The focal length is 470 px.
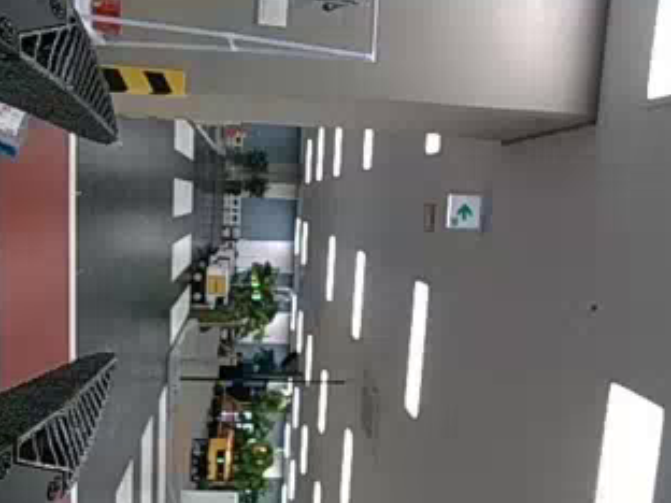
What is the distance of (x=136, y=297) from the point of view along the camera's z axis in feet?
14.786

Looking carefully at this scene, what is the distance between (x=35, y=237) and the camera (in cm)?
228.6

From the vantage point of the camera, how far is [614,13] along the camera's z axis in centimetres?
221.2

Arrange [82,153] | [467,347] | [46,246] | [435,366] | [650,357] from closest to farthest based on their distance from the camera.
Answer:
1. [650,357]
2. [46,246]
3. [82,153]
4. [467,347]
5. [435,366]

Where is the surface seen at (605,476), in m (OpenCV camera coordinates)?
(1.162, 0.973, 2.116)

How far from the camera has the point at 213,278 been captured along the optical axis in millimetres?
8703

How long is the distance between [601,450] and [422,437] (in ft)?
7.425

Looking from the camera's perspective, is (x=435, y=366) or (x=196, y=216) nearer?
(x=435, y=366)

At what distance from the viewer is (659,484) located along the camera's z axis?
188.7cm

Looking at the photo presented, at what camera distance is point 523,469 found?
9.102ft

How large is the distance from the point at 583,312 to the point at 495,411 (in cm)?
106.4

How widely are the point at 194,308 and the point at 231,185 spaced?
514.4 cm

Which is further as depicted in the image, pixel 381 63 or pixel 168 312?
pixel 168 312

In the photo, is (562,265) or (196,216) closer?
(562,265)

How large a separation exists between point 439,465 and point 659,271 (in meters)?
2.644

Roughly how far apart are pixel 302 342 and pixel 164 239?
603.5 cm

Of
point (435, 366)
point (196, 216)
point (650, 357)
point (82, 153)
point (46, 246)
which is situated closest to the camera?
point (650, 357)

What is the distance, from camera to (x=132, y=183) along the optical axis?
13.745 ft

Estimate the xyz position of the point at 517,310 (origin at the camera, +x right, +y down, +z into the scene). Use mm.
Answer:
(1077, 353, 2881)

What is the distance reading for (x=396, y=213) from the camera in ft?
17.335

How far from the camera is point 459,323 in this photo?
3654 millimetres

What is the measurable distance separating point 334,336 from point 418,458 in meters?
3.991

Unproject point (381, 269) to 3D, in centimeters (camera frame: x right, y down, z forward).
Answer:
(55.6, 22.4, 583.4)
